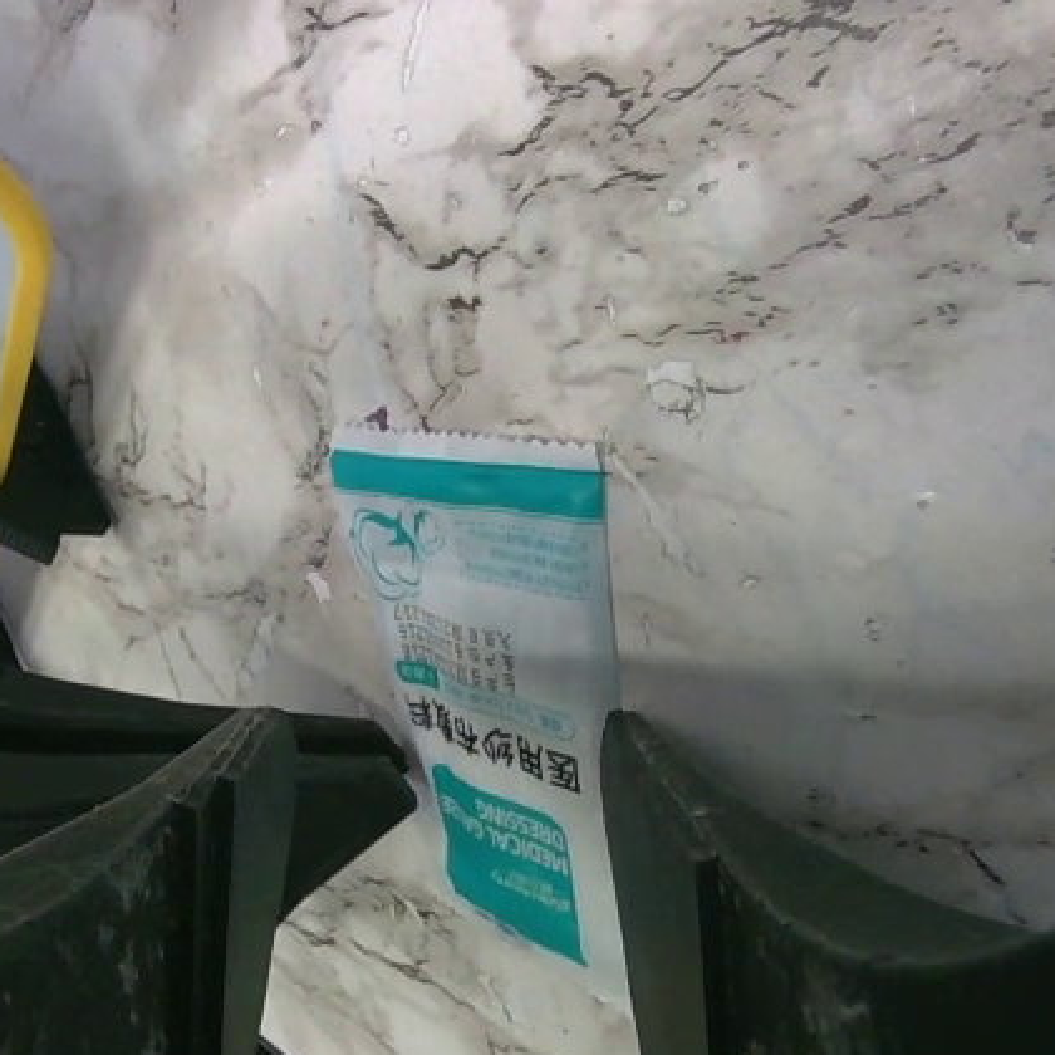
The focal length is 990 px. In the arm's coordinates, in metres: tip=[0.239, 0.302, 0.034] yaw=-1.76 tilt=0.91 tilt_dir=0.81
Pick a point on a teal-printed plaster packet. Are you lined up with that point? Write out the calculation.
Teal-printed plaster packet: at (478, 538)
Spot straight below the gripper: (542, 690)
Error right in the picture ~ -0.014 m
Error up in the picture ~ 0.024 m
Picture right, in the arm's axes = (cos(yaw), sin(yaw)) = (cos(-1.76), sin(-1.76)) = (-0.188, -0.982)
Picture up, in the arm's axes = (-sin(yaw), cos(yaw)) = (0.982, -0.188)
Move = error right * picture right + error up * picture up = -0.014 * (-0.188, -0.982) + 0.024 * (0.982, -0.188) = (0.026, 0.009) m
New position = tip + move = (0.239, 0.302) + (0.026, 0.009) = (0.265, 0.311) m
Length of the move = sqrt(0.026**2 + 0.009**2) = 0.028 m
Lined up (within 0.02 m)? 0.028 >= 0.02, so no
